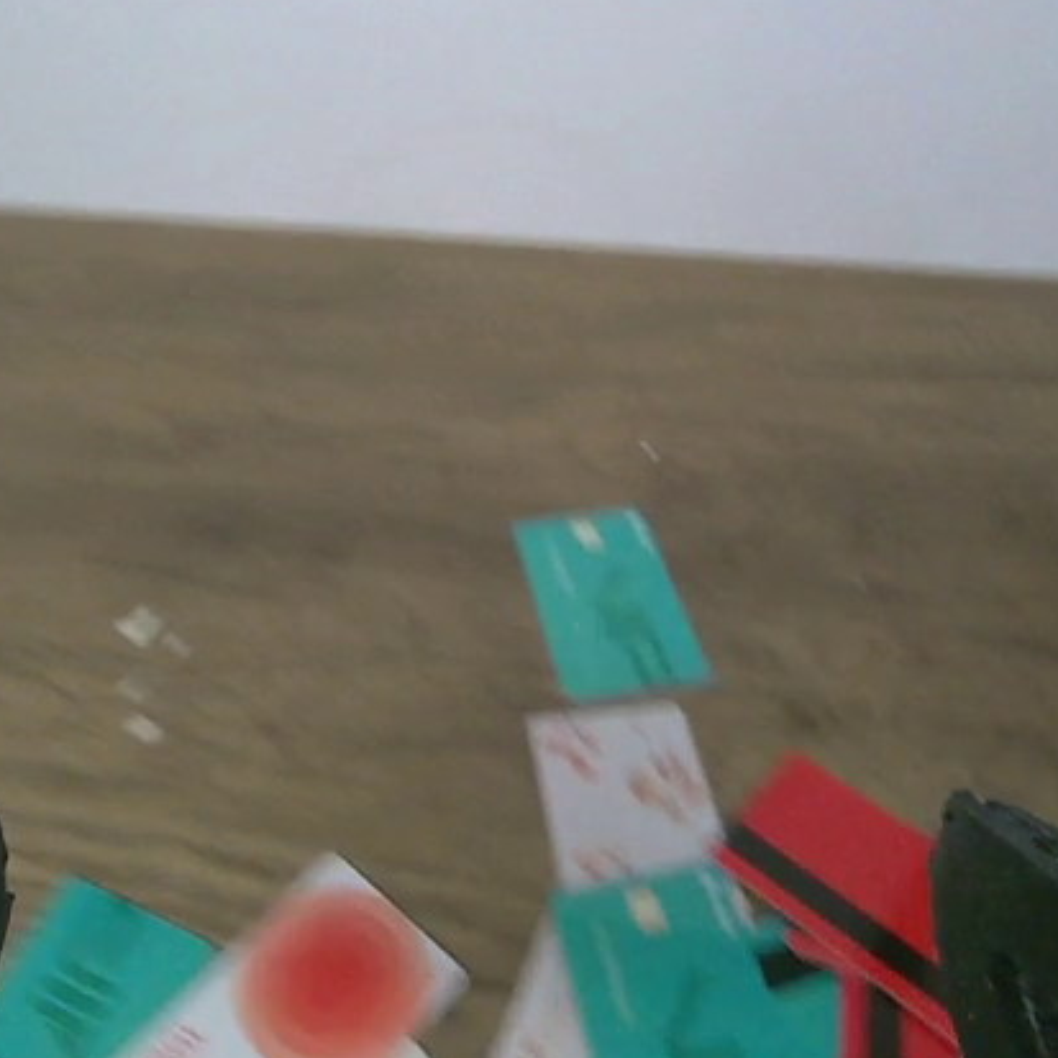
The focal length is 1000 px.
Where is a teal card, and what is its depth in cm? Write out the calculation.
Pixel: (618, 628)
Edge pixels: (541, 624), (673, 584)
Size in the image = √((673 − 541)² + (624 − 584)²) = 138 px
Physical size ≈ 5.6 cm
Distance from the camera = focal length × physical size ÷ size in the image = 1000 × 5.6 ÷ 138 = 40.6 cm
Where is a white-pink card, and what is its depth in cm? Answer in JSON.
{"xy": [306, 1013], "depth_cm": 27.9}
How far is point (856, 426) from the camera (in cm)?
46.0
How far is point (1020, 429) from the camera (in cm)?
46.0
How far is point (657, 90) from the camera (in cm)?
50.2
